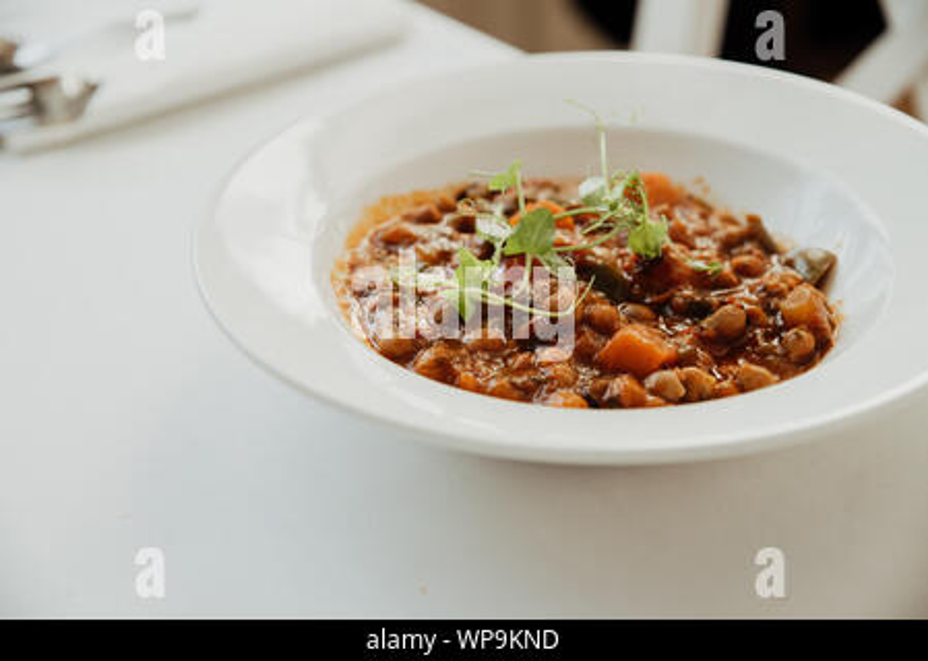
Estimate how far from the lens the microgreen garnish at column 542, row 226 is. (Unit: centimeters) From the viewpoint of this photo, the microgreen garnish at column 542, row 226 is 42.3 cm away.
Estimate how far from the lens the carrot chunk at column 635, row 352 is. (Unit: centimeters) From the viewpoint of this photo, the carrot chunk at column 635, row 352 is 41.2 cm away.
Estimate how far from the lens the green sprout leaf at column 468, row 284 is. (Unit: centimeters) From the viewpoint of this photo, the green sprout leaf at column 468, row 284 is 41.6 cm away.
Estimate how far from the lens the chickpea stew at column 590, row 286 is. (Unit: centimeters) From the viewpoint of this photo, the chickpea stew at column 590, row 286 is 41.0 cm away.
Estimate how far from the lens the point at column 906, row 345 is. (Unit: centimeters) From the viewpoint of this photo, the point at column 906, row 345 is 37.8 cm away.
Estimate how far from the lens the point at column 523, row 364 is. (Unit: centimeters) From the viewpoint of this photo, the point at column 523, row 364 is 41.5 cm away.
